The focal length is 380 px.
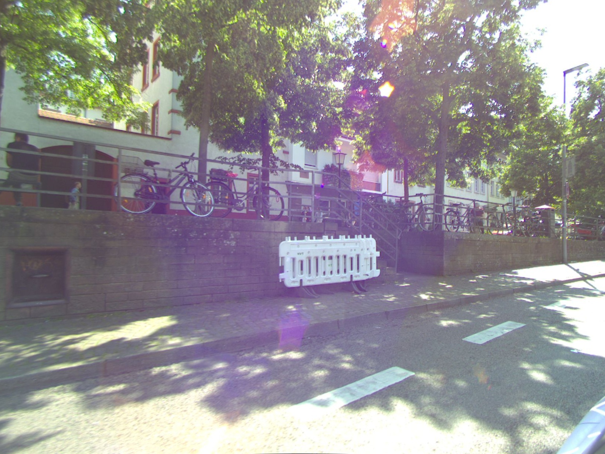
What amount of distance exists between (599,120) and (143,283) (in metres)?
24.7

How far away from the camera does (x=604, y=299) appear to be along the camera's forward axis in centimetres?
754

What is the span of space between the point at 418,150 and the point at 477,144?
2677 mm

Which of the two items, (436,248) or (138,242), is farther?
(436,248)

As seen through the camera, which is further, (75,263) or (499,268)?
(499,268)

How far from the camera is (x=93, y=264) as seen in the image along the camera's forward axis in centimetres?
548

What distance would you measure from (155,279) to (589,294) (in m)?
8.64

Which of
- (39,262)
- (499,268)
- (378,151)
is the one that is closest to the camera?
(39,262)

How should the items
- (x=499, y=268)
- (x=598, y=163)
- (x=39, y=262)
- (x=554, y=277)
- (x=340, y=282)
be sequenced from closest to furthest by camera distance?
(x=39, y=262)
(x=340, y=282)
(x=554, y=277)
(x=499, y=268)
(x=598, y=163)

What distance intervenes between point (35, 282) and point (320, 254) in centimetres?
454

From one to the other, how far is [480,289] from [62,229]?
7673 mm

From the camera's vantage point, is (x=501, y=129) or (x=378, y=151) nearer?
(x=501, y=129)

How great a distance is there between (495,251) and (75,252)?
36.6ft

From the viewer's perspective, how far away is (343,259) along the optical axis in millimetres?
7570

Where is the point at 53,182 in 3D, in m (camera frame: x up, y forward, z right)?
(1.89, 16.43, -10.92)

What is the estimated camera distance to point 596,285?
924 cm

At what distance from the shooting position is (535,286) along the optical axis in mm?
8795

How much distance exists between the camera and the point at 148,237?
591cm

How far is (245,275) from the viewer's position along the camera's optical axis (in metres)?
6.85

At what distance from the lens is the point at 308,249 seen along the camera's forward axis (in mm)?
7105

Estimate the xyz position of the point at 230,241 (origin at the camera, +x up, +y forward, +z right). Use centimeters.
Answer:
(-25, 670, -128)

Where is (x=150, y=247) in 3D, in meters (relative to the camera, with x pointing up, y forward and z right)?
(-0.32, 5.94, -2.40)

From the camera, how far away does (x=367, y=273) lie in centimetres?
780
